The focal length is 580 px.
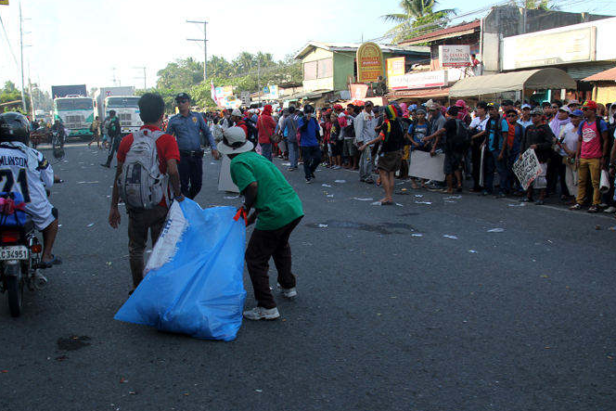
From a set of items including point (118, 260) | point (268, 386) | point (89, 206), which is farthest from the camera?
point (89, 206)

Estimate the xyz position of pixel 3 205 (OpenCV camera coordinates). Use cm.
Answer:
(-253, 0, 480)

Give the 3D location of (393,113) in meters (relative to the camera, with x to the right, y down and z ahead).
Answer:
(1.55, -1.66, 10.54)

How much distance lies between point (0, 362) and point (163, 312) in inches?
44.1

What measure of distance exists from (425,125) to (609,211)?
4.75m

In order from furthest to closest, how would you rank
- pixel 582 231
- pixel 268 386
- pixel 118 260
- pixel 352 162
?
pixel 352 162, pixel 582 231, pixel 118 260, pixel 268 386

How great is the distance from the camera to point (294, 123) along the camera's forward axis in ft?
52.6

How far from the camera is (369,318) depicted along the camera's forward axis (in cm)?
465

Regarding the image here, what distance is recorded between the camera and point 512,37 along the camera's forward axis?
78.7ft

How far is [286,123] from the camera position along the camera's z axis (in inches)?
657

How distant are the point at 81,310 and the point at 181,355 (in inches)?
57.3

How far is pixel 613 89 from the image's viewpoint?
707 inches

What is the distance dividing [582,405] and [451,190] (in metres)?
8.95

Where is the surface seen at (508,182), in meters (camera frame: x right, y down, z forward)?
(3.89, -0.45, 11.25)

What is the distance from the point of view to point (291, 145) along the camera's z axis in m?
16.4

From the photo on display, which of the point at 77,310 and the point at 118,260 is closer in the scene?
the point at 77,310

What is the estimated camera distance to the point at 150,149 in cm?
470

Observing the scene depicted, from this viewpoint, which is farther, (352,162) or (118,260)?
(352,162)

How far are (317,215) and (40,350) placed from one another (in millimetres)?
5683

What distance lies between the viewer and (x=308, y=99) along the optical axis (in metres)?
38.6

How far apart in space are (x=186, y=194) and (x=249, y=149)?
15.0 feet

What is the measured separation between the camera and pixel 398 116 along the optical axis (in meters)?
10.9

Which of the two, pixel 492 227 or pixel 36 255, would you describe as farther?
pixel 492 227
